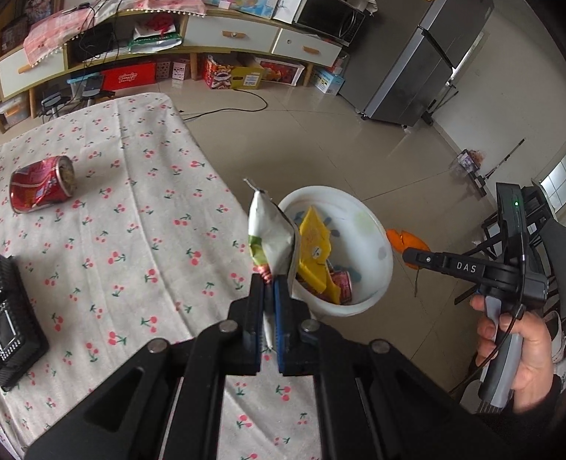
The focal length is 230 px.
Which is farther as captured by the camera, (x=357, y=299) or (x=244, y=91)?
(x=244, y=91)

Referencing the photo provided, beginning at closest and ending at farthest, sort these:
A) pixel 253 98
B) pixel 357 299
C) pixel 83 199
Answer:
pixel 83 199 < pixel 357 299 < pixel 253 98

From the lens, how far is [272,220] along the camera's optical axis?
5.17 inches

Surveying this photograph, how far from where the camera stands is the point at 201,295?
18.6cm

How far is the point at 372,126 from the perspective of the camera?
1.373 m

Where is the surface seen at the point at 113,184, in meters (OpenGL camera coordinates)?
(-0.189, 0.050, -0.200)

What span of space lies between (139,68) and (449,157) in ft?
9.753

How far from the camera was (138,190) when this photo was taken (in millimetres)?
209

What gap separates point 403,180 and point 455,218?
576mm

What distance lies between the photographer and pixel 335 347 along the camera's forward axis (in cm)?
7.1

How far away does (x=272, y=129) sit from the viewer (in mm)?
904

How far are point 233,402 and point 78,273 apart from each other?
181 millimetres

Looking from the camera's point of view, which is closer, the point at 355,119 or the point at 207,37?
the point at 207,37

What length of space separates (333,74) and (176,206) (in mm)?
1564

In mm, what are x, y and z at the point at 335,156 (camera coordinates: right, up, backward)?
(237, 330, -970)

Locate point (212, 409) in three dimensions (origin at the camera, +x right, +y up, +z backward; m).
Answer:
(-0.018, -0.048, -0.044)

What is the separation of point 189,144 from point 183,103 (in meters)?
0.737

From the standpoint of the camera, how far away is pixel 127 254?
0.175 m

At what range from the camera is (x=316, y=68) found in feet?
4.288

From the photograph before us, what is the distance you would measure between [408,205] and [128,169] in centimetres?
114.4

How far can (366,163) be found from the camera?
105.2cm

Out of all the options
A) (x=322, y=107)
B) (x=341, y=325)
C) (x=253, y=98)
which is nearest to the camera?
(x=341, y=325)

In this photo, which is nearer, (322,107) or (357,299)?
(357,299)
